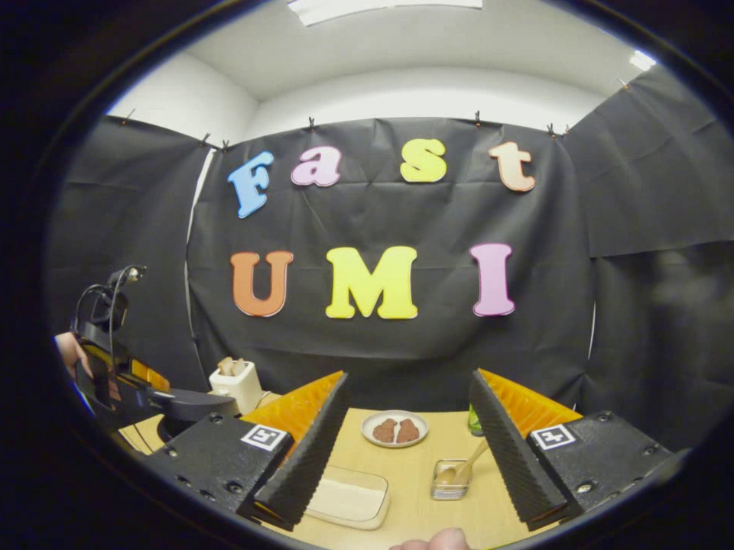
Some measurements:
Q1. Please tell me the depth of pixel (290, 115) as seen from the camera.
A1. Close to 1396 mm.

Q2. what depth is pixel (346, 195) at
A2. Looks like 957 mm.

Q3. What's the distance between pixel (290, 128) and pixel (537, 376)?
A3. Around 1772 mm, point to point.

Q4. I want to know how far pixel (275, 432) is from the camera.
A4. Around 68 mm.

Q5. How far is pixel (250, 296) from where the picture was taken?
A5. About 950 mm from the camera.

Q6. farther from camera: pixel (235, 355) or pixel (537, 376)?
A6. That would be pixel (235, 355).

Q7. How far does the camera sit from pixel (290, 128)?
A7. It's 1047 mm away.

